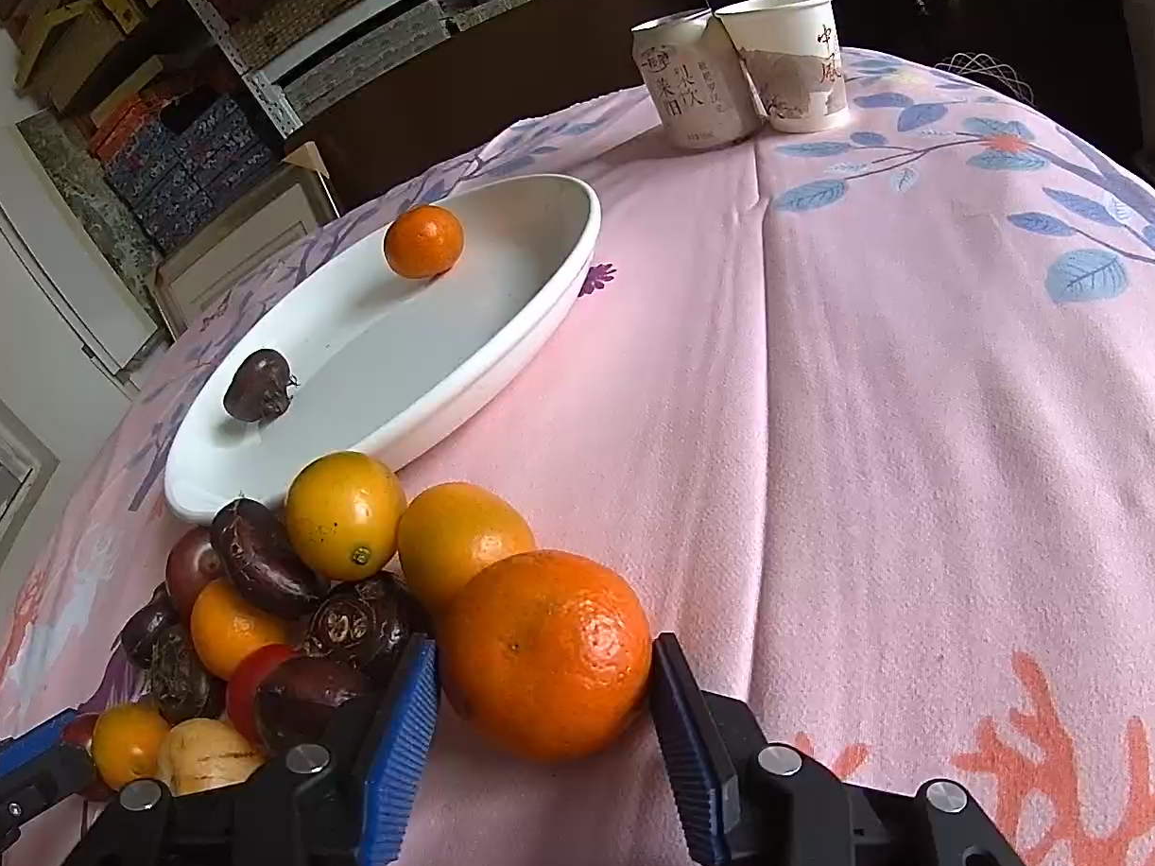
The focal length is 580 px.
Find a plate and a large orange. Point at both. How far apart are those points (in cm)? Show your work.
Plate: at (392, 359), depth ≈ 27.5 cm
Large orange: at (544, 645), depth ≈ 10.9 cm
Gap across the image ≈ 12.4 cm
Depth gap = 27.5 - 10.9 = 16.6 cm
Straight-line distance = √(gap across the image² + depth gap²) = √(12.4² + 16.6²) = 20.7 cm
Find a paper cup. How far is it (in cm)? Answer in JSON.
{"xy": [786, 35], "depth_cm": 22.0}
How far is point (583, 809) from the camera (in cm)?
11.3
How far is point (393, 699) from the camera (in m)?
0.095
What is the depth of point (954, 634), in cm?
9.8
